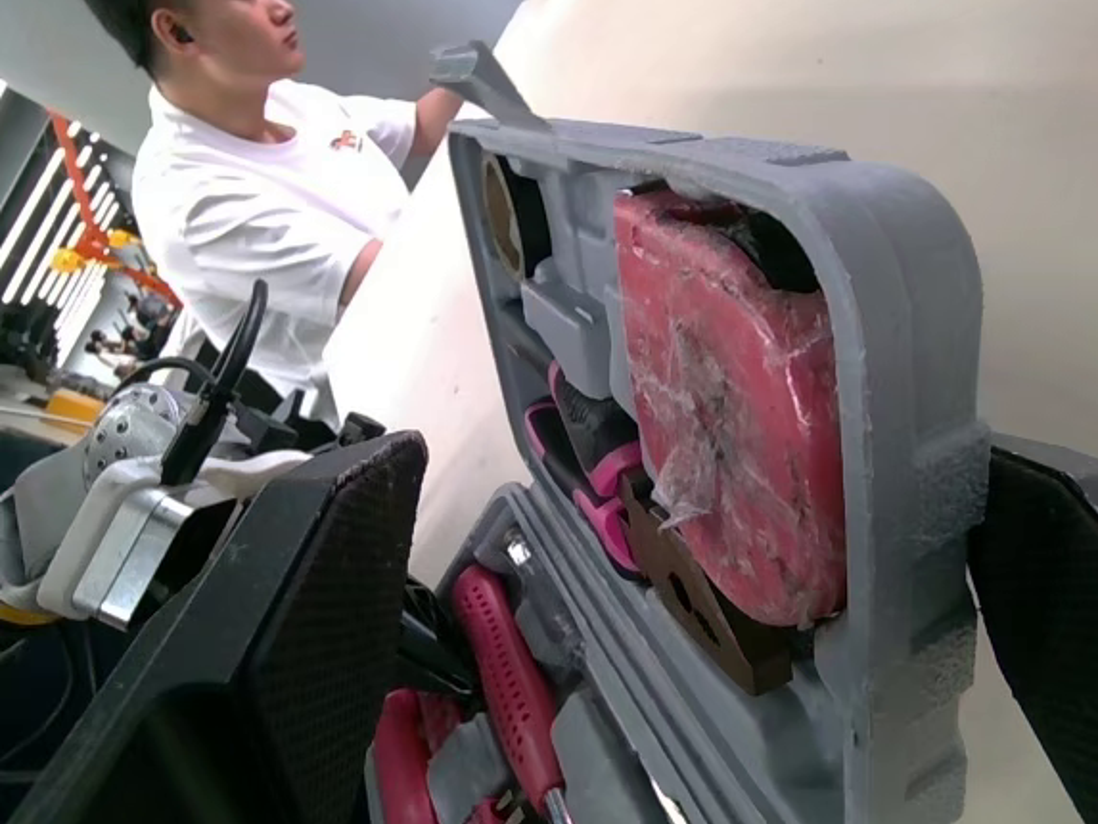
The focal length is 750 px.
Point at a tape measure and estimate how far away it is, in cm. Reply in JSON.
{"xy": [740, 412], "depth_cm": 9.1}
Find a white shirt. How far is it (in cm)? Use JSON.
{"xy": [267, 183], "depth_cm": 95.6}
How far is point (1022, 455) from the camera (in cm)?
8.0
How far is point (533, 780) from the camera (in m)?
0.210
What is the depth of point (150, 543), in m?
0.229
